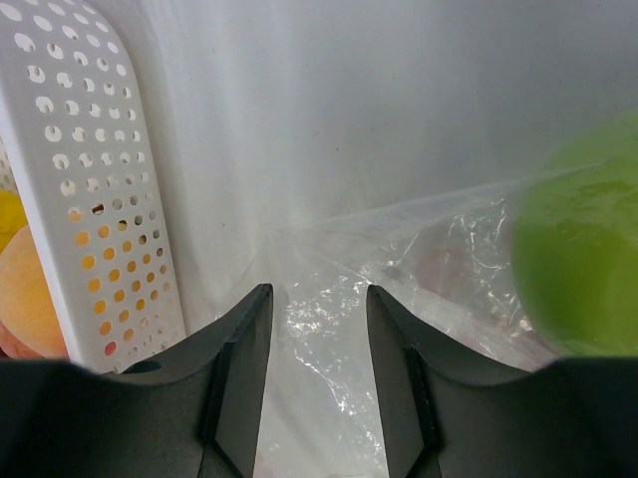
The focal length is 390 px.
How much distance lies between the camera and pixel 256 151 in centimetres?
20.0

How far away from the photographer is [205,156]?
8.48 inches

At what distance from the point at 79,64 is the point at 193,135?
0.060 metres

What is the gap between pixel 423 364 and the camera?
0.247ft

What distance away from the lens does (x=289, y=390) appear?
24.3 cm

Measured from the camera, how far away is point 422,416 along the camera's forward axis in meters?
0.070

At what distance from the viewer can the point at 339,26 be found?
164 millimetres

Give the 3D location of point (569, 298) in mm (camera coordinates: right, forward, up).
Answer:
(63, 99, -14)

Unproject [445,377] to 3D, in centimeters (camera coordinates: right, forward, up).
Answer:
(1.9, 6.1, -2.1)

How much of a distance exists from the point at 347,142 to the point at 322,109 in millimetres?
19

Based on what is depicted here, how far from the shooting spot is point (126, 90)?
0.666 feet

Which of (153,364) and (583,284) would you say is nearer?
(153,364)

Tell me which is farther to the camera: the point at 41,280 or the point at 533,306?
the point at 41,280

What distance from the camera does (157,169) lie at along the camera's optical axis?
0.233 m

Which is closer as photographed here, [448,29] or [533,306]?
[533,306]

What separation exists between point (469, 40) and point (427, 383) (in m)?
0.133

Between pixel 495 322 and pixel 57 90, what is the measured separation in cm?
21.4
